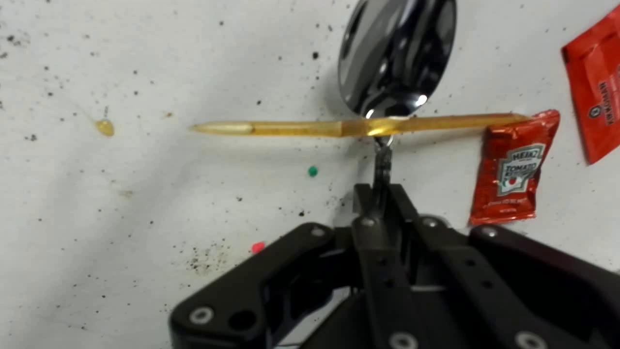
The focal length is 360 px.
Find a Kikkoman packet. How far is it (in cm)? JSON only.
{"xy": [596, 92], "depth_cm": 19.0}
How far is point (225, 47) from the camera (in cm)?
13.4
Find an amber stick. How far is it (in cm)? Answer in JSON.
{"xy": [295, 129], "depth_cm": 15.0}
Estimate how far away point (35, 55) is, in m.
0.120
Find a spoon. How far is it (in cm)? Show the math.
Location: (397, 53)
Edge pixels: (338, 58), (449, 58)
Apparent size = 449 − 338 = 111 px
Real size ≈ 4.1 cm
Depth = focal length × real size / apparent size = 360 × 4.1 / 111 = 13.3 cm
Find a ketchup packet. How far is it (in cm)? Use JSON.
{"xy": [508, 194], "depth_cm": 20.2}
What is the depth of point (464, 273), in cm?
9.3
